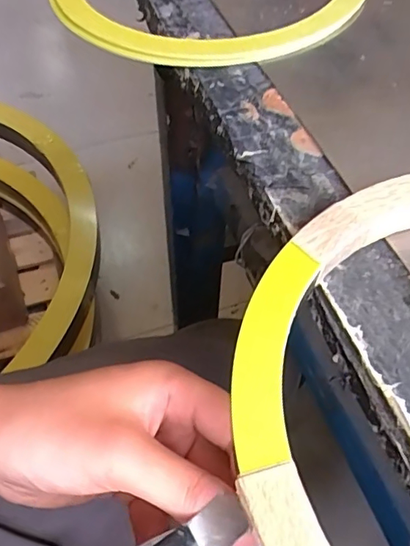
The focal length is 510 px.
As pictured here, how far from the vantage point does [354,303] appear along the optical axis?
0.222 metres

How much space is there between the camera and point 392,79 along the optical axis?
0.308 m

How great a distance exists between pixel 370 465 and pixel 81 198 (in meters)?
0.737

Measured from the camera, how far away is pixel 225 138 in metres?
0.283

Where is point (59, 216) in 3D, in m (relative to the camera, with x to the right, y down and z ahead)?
(-0.274, -0.106, 0.932)

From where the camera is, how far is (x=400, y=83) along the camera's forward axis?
309 mm

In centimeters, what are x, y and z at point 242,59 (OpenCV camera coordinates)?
(2.2, -12.9, 31.3)

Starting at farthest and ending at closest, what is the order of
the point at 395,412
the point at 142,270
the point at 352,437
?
1. the point at 142,270
2. the point at 352,437
3. the point at 395,412

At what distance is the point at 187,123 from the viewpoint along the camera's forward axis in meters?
0.470

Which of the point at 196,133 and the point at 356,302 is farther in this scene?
the point at 196,133

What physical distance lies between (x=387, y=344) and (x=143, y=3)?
0.954 feet

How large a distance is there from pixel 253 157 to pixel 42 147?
0.795 meters

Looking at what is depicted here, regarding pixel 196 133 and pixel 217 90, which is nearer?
pixel 217 90

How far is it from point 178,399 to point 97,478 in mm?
46

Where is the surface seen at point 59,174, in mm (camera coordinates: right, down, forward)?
(-281, -189, 959)

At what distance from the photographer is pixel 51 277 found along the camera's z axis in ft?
3.246

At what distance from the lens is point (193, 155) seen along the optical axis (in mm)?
509

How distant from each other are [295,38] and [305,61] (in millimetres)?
17

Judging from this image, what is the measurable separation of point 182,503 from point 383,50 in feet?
0.911

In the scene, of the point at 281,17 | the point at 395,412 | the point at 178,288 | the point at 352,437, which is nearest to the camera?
the point at 395,412

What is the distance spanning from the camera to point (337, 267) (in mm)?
232

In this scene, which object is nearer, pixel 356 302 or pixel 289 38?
pixel 356 302

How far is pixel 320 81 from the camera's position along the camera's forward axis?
0.316 meters
